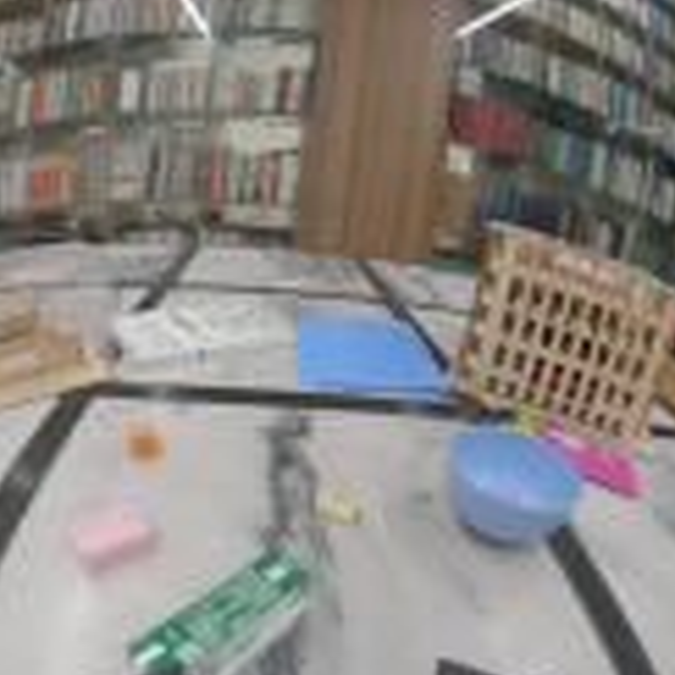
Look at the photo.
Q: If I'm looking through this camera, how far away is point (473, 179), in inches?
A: 94.5
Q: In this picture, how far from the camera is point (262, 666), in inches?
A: 10.6
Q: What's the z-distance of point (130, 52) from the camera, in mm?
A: 2043
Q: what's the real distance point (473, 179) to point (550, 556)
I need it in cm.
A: 230.4
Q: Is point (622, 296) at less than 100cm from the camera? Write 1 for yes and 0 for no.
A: 1
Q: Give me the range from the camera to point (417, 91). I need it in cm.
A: 220.4
